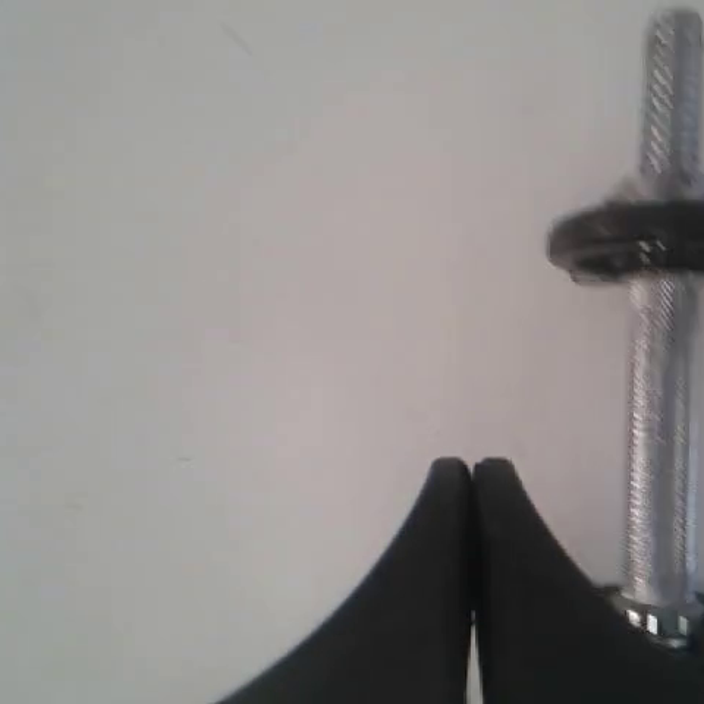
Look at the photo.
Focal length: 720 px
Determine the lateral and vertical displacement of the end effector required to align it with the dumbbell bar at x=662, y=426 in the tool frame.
Move 3.0 in right and 2.5 in down.
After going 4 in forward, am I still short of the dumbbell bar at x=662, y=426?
Yes
